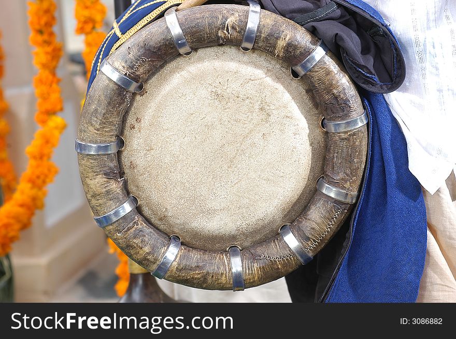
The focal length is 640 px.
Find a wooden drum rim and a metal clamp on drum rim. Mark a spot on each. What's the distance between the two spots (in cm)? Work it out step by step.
Wooden drum rim: pixel (142, 69), depth ≈ 60.0 cm
Metal clamp on drum rim: pixel (177, 32), depth ≈ 59.0 cm
Gap in the image plane ≈ 4.7 cm
Depth gap = 60.0 − 59.0 = 1.0 cm
Distance = √(gap in the image plane² + depth gap²) = √(4.7² + 1.0²) = 4.8 cm
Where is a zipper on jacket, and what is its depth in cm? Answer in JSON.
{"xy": [354, 212], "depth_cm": 62.8}
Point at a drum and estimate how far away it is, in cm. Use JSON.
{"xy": [221, 147], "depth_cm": 62.5}
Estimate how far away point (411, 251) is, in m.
0.62
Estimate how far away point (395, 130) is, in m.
0.63
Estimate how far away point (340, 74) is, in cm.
60.4
